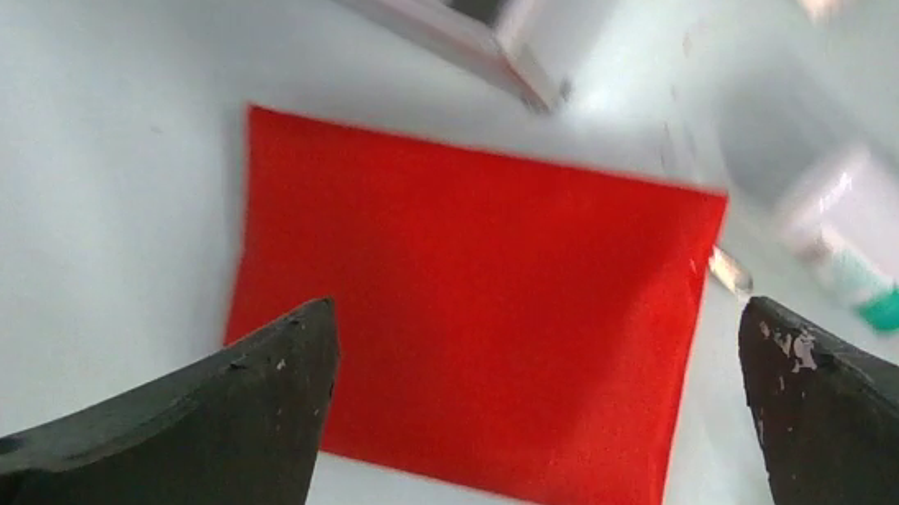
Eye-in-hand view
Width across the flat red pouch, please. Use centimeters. 19.2 cm.
